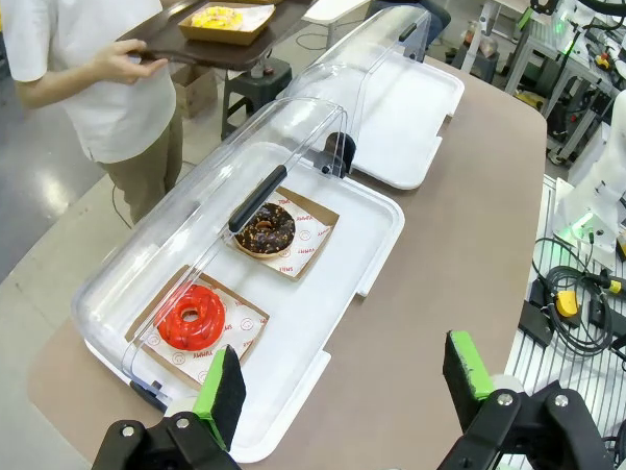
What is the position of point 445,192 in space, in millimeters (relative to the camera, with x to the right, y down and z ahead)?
(247, -80, 674)

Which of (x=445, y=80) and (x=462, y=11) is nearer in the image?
(x=445, y=80)

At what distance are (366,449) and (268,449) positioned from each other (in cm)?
12.7

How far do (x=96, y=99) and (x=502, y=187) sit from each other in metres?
0.843

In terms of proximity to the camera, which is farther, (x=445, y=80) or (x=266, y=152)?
(x=445, y=80)

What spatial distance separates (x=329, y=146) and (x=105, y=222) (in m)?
1.345

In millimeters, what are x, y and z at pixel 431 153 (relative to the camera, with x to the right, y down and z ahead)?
(227, -155, 686)

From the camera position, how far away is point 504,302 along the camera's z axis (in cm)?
56.1

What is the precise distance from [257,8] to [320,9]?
0.590m

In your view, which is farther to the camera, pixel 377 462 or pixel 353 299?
pixel 353 299

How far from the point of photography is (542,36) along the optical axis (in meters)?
1.585

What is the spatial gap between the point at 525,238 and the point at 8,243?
6.622ft

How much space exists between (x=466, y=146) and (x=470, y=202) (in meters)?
0.161

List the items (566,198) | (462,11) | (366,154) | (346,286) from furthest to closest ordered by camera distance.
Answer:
(462,11), (566,198), (366,154), (346,286)

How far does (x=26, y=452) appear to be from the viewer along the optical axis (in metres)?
0.947

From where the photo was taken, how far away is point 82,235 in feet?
4.859

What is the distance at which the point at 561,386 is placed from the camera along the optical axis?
0.628 m

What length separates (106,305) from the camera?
45.3 cm

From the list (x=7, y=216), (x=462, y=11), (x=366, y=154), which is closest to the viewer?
(x=366, y=154)

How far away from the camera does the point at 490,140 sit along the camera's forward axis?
2.570 feet

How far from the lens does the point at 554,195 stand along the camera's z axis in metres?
0.929

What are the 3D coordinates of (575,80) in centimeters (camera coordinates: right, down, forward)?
(179.1, -105.0, 197.8)

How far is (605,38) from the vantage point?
5.655 ft
